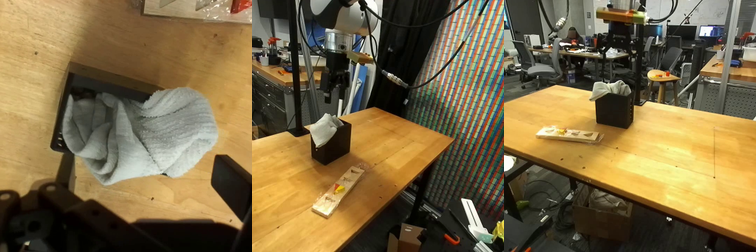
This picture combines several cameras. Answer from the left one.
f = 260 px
Is the cloth located at (172, 132)'s width under 0.047 metres?
No

The cloth located at (172, 132): how long, in meters? No need to be exact.
0.14 metres

Please tell me the depth of the cloth located at (172, 132) as seen from the camera. I need it in meters. No need to be exact.
0.24 metres

